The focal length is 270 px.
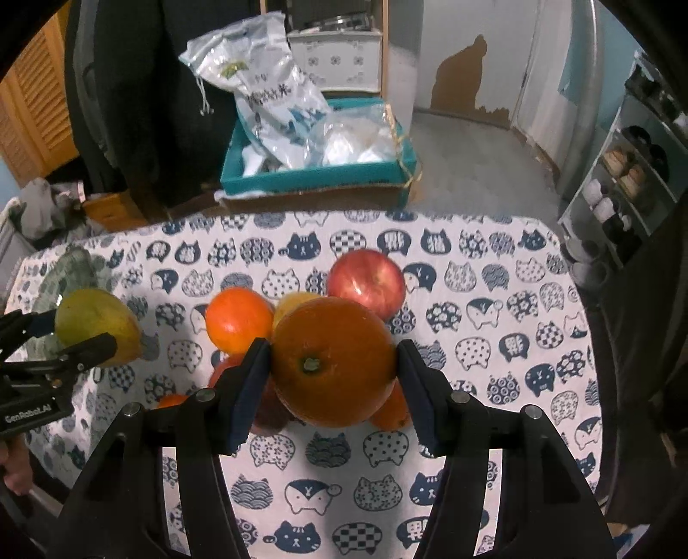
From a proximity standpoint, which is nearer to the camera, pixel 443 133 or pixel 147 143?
pixel 147 143

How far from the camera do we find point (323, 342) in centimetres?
9.9

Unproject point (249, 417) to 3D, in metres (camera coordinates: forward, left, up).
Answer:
(0.078, 0.028, -0.047)

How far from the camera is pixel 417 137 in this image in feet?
3.687

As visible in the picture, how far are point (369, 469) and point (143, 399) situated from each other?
0.240 m

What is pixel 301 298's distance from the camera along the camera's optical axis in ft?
0.732

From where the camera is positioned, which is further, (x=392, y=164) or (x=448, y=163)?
(x=448, y=163)

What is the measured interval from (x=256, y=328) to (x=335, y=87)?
2.019ft

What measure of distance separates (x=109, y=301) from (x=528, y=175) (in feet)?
4.977

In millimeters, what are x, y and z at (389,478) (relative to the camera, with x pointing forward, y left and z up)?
(182, -50, -178)

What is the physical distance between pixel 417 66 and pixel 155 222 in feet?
3.664

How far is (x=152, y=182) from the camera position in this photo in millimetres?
494

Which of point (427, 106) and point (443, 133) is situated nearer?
point (443, 133)

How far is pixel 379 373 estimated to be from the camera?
0.100 meters

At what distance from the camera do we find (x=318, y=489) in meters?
0.180

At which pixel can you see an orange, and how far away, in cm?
[333,361], 9.6 cm

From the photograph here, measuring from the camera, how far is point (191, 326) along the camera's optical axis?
10.33 inches

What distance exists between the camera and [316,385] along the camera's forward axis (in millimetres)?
95
